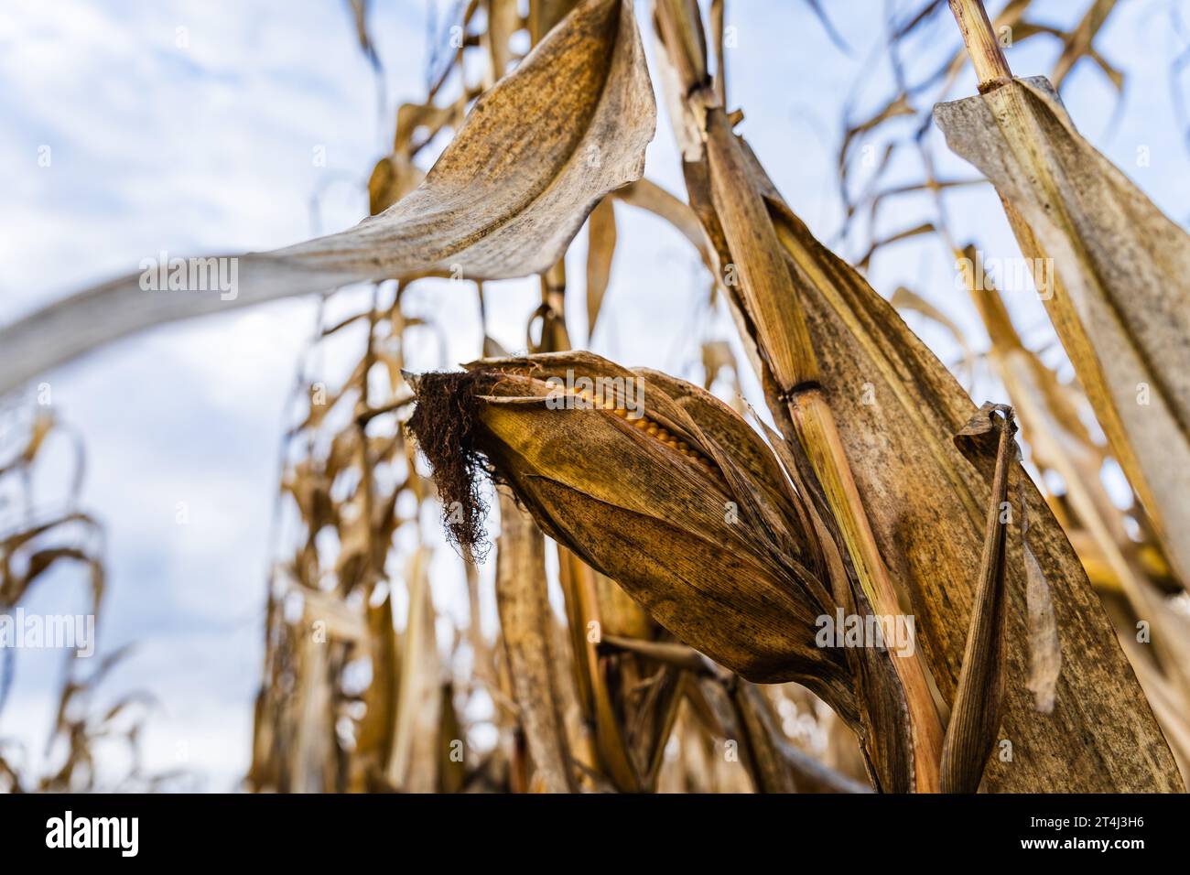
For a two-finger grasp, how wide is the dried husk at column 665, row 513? 8.6cm
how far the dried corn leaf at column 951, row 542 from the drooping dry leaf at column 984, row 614 5.9cm
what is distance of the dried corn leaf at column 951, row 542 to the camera 49.2cm
